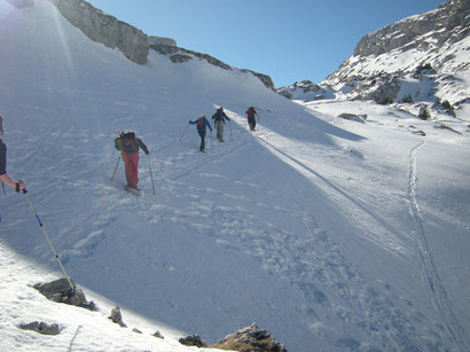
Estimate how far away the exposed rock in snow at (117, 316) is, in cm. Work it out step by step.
Edge pixels: (116, 305), (123, 327)
Real size: about 31.8 cm
Apparent size = sqrt((123 - 116)^2 + (327 - 305)^2) = 23 px
Focal length: about 270 px
Depth = focal length * real size / apparent size = 270 * 31.8 / 23 = 373.3 cm
